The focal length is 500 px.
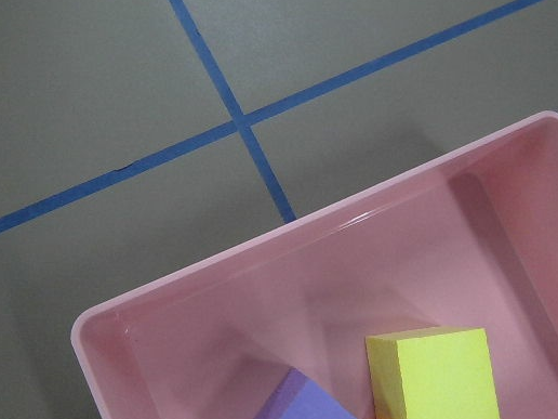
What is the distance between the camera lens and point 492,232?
1.330 feet

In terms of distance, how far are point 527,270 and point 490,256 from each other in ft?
0.11

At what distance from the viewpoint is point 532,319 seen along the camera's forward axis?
0.40 metres

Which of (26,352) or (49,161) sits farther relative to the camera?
(49,161)

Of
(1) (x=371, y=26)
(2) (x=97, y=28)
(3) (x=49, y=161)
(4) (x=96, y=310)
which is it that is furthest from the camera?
(1) (x=371, y=26)

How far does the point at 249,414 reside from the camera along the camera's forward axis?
354 millimetres

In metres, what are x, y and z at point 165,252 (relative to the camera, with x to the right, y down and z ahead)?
(-0.083, 0.032, 0.370)

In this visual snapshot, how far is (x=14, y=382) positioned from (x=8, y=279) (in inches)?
2.74

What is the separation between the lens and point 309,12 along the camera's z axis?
1.391 ft

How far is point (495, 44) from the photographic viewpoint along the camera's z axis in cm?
44.4

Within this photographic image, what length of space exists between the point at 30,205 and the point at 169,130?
0.11 metres

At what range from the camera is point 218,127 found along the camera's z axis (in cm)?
39.5

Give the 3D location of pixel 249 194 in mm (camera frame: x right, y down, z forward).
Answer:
(-23, -12, 387)

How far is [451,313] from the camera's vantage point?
1.272 ft

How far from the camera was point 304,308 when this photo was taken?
14.70 inches

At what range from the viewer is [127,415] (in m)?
0.28

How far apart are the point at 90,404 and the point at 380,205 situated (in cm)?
24.8

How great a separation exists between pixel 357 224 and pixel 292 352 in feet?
0.36

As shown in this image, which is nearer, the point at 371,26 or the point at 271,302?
the point at 271,302

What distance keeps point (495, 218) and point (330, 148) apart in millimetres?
147

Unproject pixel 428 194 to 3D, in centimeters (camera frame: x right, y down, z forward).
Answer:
(12.1, -1.2, 40.4)

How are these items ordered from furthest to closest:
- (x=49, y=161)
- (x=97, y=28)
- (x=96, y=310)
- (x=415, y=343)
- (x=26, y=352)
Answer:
(x=97, y=28) > (x=49, y=161) > (x=26, y=352) > (x=415, y=343) > (x=96, y=310)
